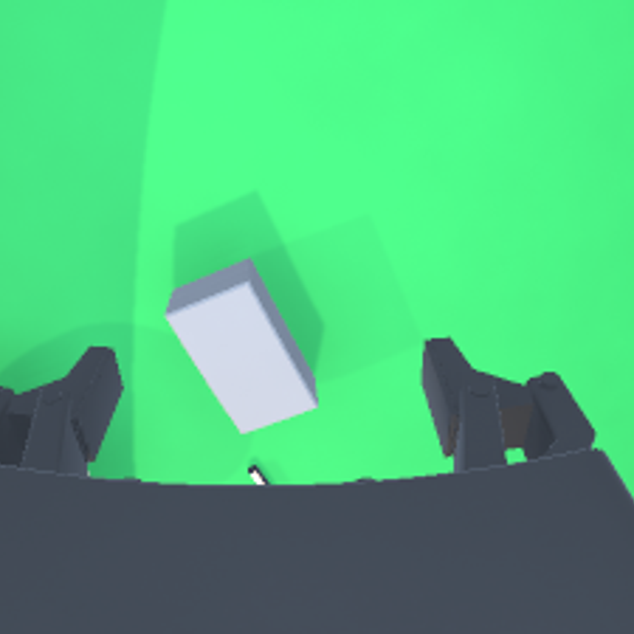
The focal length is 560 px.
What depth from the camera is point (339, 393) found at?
0.249 meters

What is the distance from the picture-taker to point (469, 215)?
212mm

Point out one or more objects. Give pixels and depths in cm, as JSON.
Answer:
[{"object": "block", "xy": [243, 347], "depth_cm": 20.6}]

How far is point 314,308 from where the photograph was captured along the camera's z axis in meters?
0.226

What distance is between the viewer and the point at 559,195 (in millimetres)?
212

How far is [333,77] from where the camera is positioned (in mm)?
182

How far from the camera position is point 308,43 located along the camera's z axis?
17.5cm

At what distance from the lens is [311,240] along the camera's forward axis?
212 millimetres

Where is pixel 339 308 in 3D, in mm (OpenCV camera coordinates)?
(9, -3, 227)

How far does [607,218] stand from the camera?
0.220 m
